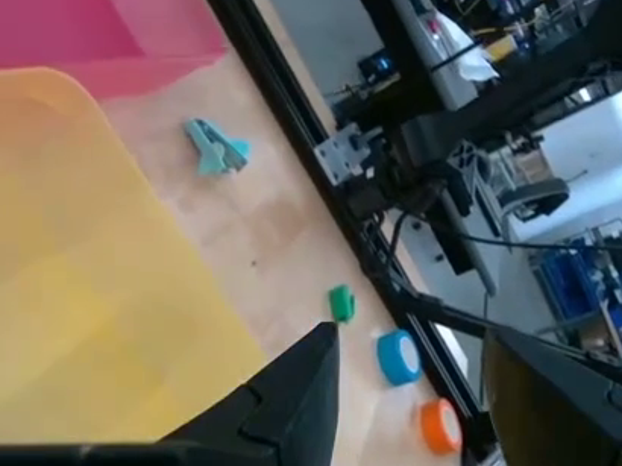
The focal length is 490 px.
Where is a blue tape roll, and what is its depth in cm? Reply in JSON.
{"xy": [399, 362], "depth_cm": 54.5}
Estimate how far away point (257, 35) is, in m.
0.567
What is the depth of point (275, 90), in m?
0.550
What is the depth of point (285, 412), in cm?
6.7
